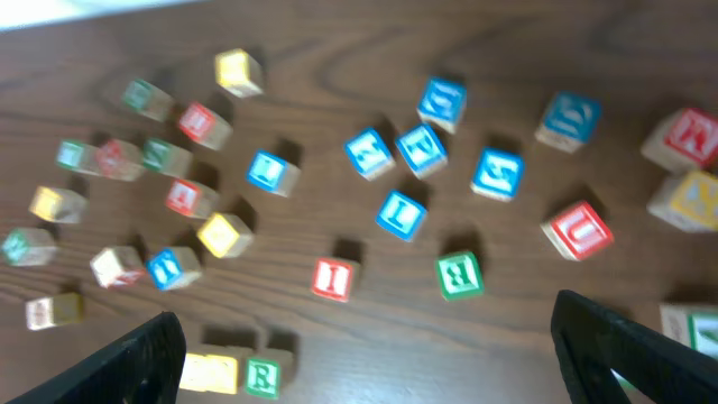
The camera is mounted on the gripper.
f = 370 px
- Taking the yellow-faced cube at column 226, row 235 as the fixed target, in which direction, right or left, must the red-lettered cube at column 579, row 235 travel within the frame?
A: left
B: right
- A
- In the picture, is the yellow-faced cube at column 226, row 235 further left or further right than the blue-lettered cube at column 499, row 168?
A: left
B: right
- A
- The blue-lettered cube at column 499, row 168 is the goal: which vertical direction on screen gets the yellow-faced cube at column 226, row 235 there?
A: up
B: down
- A
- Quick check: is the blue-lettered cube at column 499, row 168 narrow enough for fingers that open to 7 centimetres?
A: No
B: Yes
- B
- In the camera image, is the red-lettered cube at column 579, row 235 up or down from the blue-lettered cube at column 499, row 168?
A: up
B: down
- B
